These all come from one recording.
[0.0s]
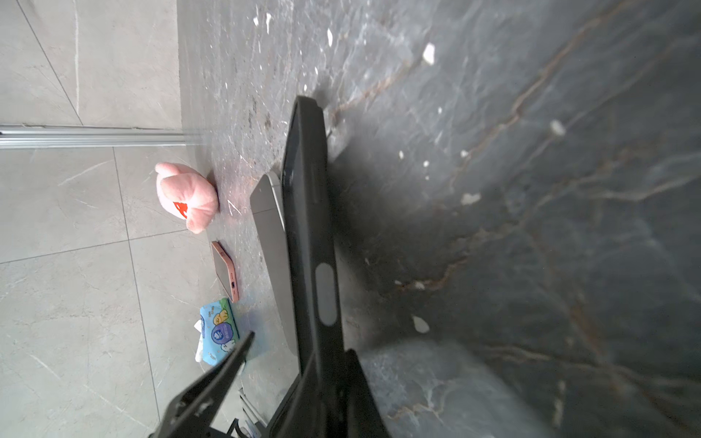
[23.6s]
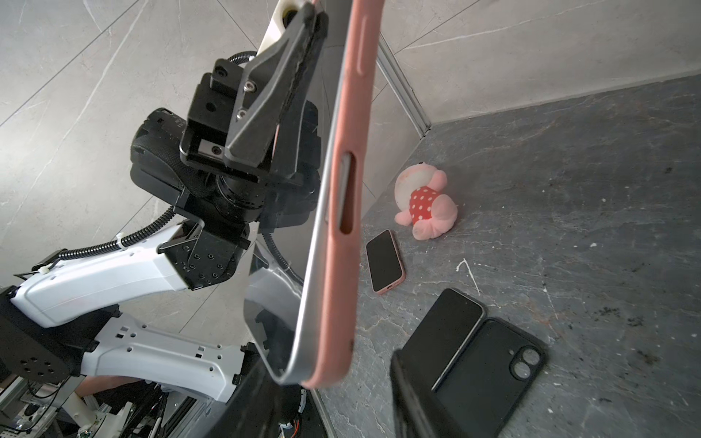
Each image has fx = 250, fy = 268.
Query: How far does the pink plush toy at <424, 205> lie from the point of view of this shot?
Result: Seen from the camera, the pink plush toy at <424, 205> lies at a depth of 18.3 in.
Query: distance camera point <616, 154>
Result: Measured from the camera, point <616, 154> is 13.8 in away.
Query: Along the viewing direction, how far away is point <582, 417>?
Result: The estimated depth of point <582, 417> from the camera is 9.0 in.
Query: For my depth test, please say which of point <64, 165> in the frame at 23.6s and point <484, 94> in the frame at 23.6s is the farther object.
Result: Measured from the camera, the farther of point <64, 165> in the frame at 23.6s and point <484, 94> in the frame at 23.6s is point <484, 94> in the frame at 23.6s.
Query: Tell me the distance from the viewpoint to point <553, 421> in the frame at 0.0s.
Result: The distance between the lens and point <553, 421> in the frame at 0.0s is 2.7 in.
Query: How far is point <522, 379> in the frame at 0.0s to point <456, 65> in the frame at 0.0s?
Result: Straight-line distance, point <522, 379> in the frame at 0.0s to point <456, 65> in the frame at 0.0s: 3.6 in.
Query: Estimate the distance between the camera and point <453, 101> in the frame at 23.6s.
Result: Point <453, 101> in the frame at 23.6s is at a depth of 27.1 in.
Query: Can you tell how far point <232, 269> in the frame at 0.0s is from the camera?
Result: In camera coordinates, point <232, 269> in the frame at 0.0s has a depth of 16.3 in.
